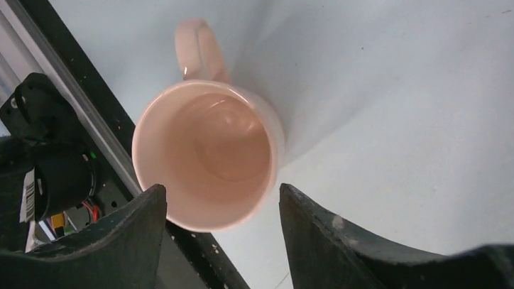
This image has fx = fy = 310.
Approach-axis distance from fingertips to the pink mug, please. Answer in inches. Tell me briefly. Roughly 3.6 inches ahead of the tips.
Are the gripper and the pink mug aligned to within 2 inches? no
